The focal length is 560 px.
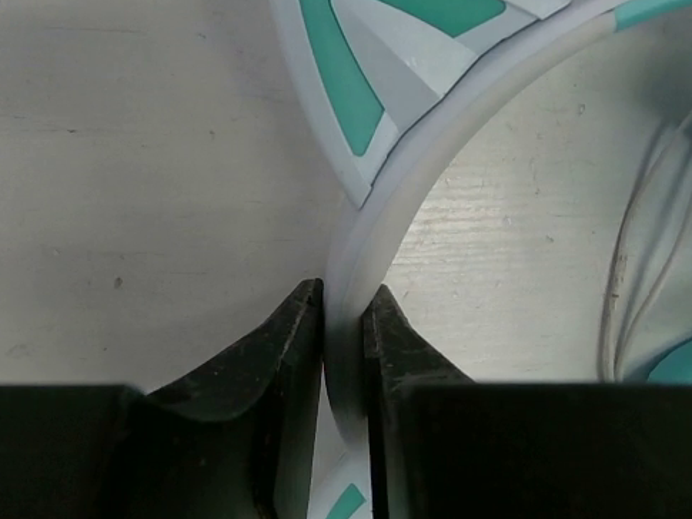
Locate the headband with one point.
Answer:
(390, 191)

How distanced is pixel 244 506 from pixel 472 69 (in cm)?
7.8

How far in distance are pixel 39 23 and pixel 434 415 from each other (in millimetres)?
131

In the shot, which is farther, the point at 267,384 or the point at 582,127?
the point at 582,127

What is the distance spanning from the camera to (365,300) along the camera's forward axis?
0.398ft

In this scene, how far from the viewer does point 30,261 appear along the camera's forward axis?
142mm

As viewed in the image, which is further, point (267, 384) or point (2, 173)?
point (2, 173)

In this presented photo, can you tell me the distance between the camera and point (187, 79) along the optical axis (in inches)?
5.20

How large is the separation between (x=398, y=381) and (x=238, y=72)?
8.8cm

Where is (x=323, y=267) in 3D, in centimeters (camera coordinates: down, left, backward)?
(0.2, 0.6, -15.6)

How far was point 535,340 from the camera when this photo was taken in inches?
7.02

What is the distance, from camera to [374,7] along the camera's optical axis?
0.094 metres

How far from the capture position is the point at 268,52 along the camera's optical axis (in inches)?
5.23

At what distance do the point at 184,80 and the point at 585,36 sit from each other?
8.9 centimetres

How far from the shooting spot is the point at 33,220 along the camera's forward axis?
0.454 feet

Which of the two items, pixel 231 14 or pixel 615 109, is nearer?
pixel 231 14

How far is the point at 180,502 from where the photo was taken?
49 mm

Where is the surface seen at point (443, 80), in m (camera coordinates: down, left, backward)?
(-0.032, -0.017, -0.098)

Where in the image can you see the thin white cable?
[621,255]
